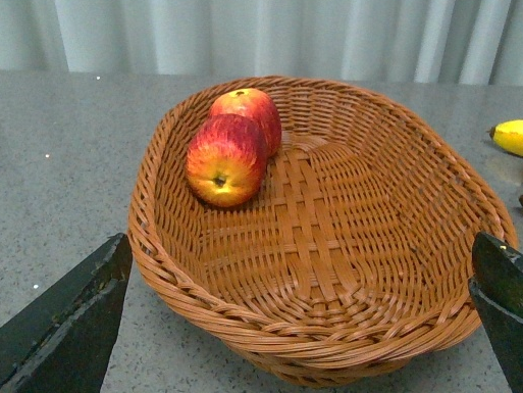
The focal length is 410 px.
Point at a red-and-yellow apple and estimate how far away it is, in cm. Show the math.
Location: (228, 150)
Opposite edges: (219, 205), (234, 114)
Span in pixels = sqrt((234 - 219)**2 + (205 - 114)**2) = 92 px
True span ~ 7.4 cm
Depth = focal length * true span / span in pixels = 410 * 7.4 / 92 = 33.0 cm
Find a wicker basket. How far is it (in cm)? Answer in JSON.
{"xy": [330, 280], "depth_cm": 27.0}
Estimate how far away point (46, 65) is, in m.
0.707
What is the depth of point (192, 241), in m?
0.288
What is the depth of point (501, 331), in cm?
8.7
